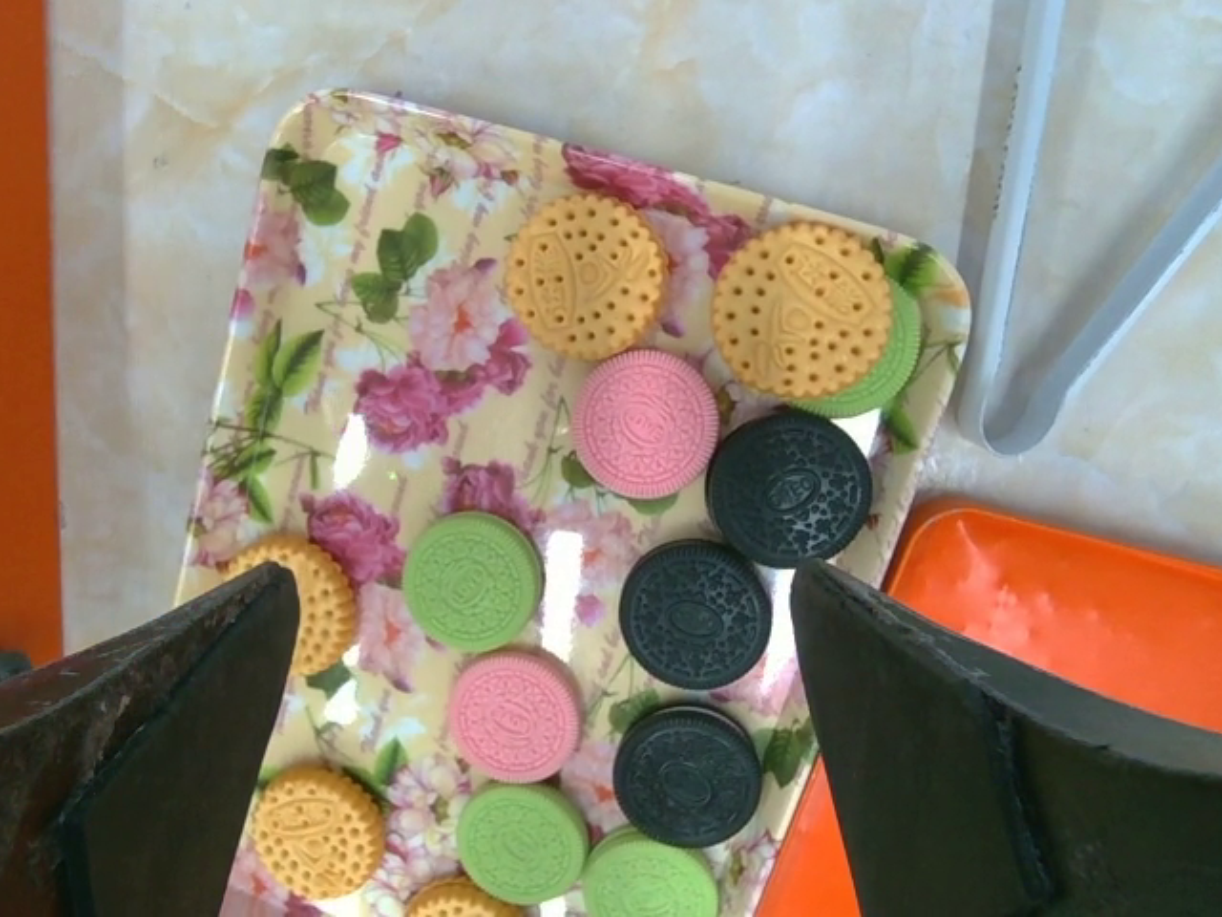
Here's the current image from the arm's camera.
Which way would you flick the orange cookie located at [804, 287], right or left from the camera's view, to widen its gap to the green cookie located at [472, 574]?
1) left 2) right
2)
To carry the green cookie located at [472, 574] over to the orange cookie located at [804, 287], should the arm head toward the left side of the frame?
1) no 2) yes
1)
